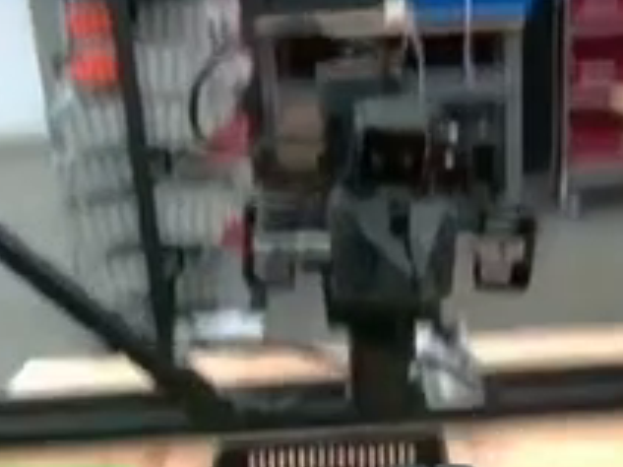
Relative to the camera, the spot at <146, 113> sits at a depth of 289.0 centimeters.
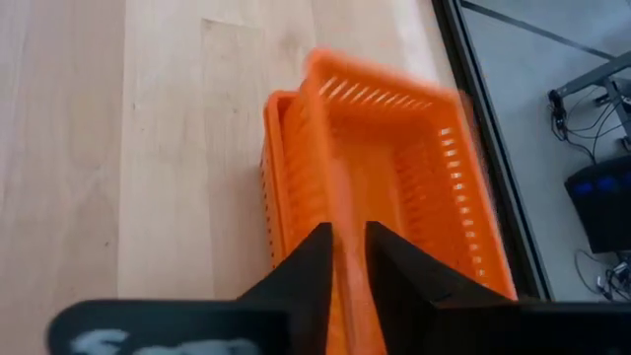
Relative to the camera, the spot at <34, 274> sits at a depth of 14.5 centimeters.
